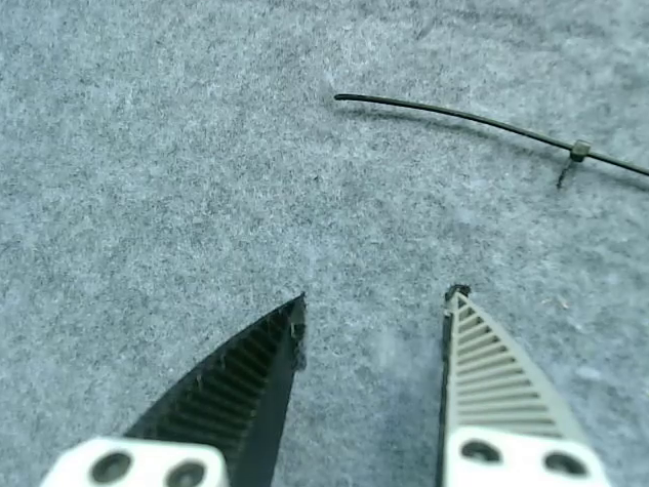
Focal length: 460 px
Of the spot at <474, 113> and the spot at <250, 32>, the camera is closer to the spot at <474, 113>.
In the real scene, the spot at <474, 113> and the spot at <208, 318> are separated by 0.113 m, point to point.
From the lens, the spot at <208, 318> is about 0.166 m away.
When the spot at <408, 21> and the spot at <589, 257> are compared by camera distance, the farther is the spot at <408, 21>.
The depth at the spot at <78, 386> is 0.182 m.
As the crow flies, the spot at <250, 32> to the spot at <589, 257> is 0.141 m.
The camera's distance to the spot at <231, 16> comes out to 0.183 m.
